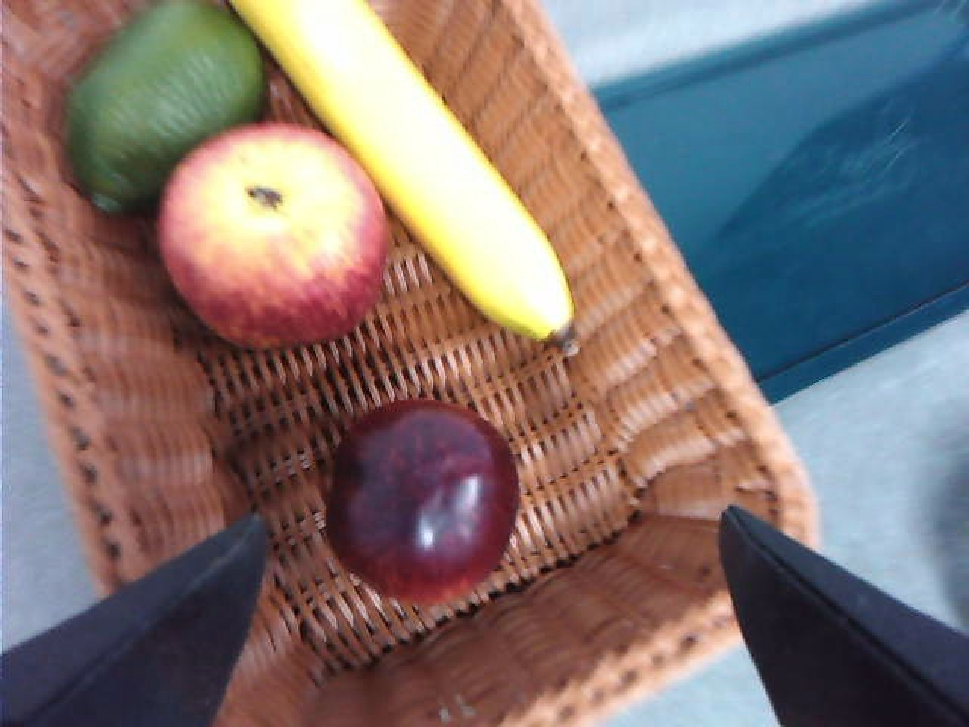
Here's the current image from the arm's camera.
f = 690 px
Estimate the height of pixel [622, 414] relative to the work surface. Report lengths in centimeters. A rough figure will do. roughly 2 centimeters
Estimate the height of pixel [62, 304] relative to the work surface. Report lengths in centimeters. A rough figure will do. roughly 6 centimeters
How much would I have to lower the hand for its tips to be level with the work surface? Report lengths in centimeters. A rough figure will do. roughly 14 centimeters
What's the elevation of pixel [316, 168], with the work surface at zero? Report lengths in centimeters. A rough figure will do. roughly 8 centimeters
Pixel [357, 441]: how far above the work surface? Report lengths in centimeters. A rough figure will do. roughly 6 centimeters
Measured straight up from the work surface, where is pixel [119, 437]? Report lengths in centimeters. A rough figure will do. roughly 6 centimeters
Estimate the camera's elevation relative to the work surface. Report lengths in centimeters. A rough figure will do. roughly 26 centimeters
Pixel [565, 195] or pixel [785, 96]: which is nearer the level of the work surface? pixel [785, 96]
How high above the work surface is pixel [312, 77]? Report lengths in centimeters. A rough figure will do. roughly 6 centimeters
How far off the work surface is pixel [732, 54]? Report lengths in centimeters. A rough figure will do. roughly 0 centimeters
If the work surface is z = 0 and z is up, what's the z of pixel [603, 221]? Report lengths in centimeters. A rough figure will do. roughly 5 centimeters
